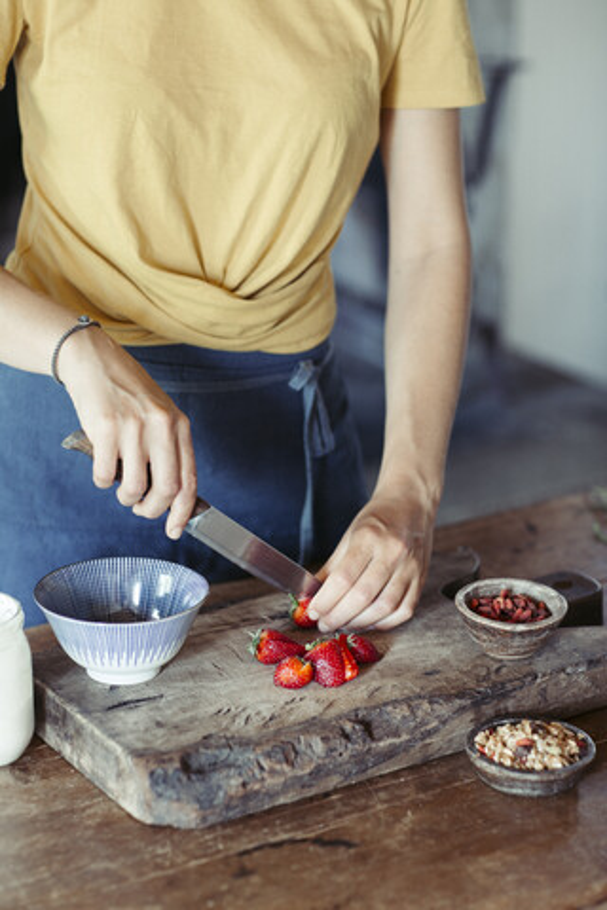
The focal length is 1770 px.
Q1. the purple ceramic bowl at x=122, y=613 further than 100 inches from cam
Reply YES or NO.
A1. NO.

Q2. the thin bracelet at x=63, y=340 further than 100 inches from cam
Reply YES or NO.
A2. NO.

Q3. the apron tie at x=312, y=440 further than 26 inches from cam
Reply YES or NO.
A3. YES.

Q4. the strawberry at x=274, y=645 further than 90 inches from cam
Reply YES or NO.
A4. NO.

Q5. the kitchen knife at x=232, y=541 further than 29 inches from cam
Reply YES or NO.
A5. YES.

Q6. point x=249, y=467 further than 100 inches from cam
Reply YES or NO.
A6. NO.

